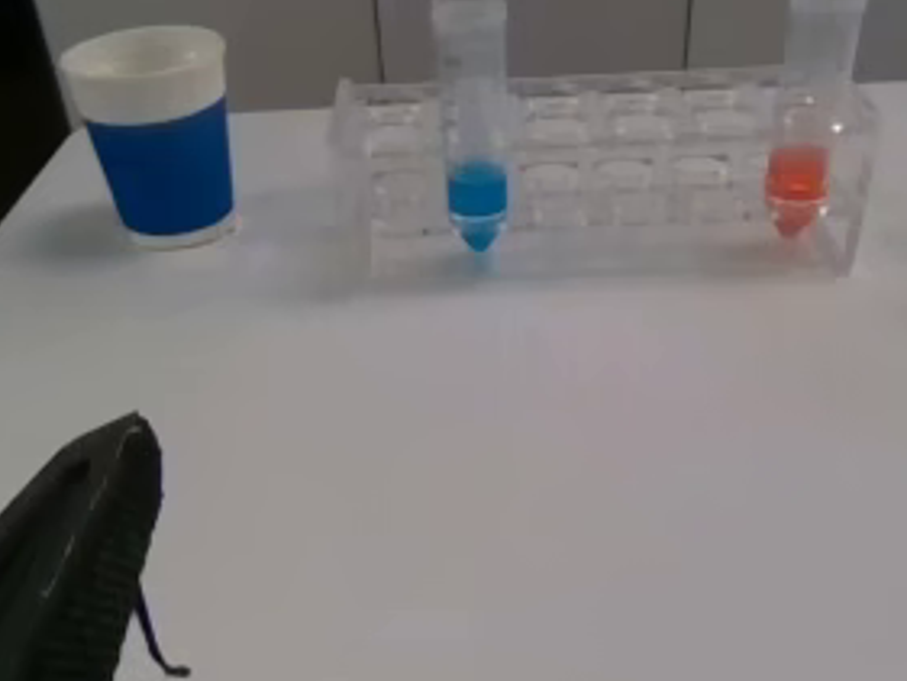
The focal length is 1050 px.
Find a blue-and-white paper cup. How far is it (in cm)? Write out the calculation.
Pixel: (156, 172)
Edge pixels: (140, 30), (153, 246)
Size in the image = sqrt((153 - 140)**2 + (246 - 30)**2) = 216 px
Actual size ~ 10.5 cm
Depth = focal length * actual size / size in the image = 1050 * 10.5 / 216 = 51.0 cm
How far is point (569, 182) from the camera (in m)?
0.474
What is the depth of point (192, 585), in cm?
35.2
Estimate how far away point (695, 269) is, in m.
0.492
